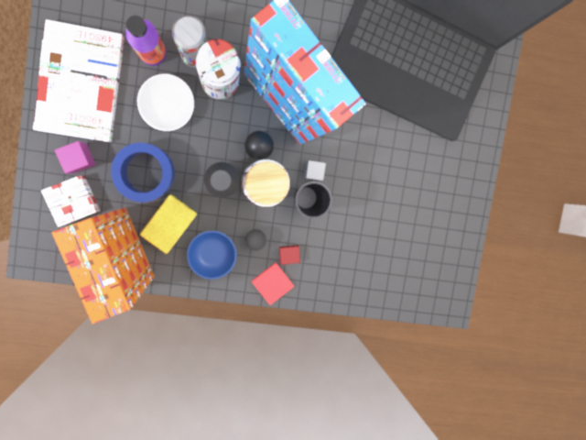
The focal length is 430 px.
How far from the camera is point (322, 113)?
58.1 centimetres

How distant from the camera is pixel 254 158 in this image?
83.0 cm

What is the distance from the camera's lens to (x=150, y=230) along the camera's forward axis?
0.828 m

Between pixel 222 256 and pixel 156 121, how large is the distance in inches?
11.49

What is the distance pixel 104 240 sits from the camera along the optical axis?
0.652m

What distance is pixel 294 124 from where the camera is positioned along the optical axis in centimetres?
78.3

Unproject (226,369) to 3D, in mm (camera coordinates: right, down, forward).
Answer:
(-191, 428, 1235)

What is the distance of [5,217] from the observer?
3.817 feet

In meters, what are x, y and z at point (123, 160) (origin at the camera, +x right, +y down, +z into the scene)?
(-0.313, -0.108, 0.786)

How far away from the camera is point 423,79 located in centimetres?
88.8

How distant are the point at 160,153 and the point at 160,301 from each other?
962mm

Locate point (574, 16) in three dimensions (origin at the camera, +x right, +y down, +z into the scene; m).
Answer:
(1.097, -0.792, 1.739)

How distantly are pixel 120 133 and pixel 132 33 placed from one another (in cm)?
21.5

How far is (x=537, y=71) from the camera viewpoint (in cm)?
174.0

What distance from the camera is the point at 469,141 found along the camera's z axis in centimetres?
92.9

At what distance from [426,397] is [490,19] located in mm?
1493

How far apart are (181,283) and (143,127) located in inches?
12.47

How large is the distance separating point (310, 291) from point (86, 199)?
47.9 centimetres

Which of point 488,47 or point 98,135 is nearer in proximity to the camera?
point 98,135

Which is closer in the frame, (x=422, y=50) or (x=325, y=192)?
(x=325, y=192)
